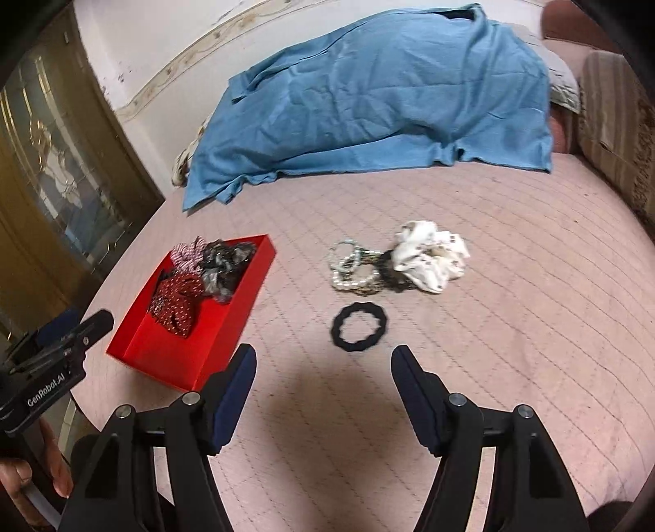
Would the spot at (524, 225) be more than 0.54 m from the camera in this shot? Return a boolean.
false
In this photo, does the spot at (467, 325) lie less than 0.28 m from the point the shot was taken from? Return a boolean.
true
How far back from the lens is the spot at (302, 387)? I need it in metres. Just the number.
0.219
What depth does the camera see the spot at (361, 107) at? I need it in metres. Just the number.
0.424
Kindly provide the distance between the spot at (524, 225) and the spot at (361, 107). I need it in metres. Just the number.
0.384
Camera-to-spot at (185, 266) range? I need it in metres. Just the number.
0.367
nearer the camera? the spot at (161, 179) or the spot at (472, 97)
spot at (472, 97)
